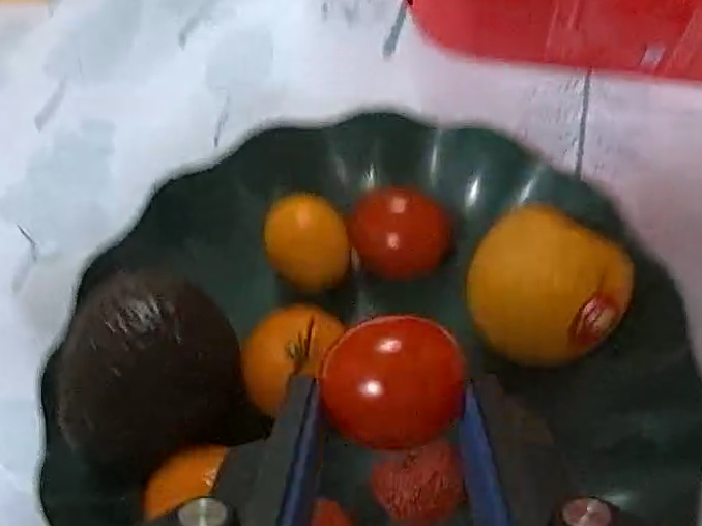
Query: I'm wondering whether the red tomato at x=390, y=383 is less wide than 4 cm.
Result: yes
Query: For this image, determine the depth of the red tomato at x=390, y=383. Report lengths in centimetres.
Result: 11.3 cm
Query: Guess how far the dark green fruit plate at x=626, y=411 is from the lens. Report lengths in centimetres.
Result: 20.7 cm
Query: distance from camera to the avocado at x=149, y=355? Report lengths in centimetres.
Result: 18.6 cm
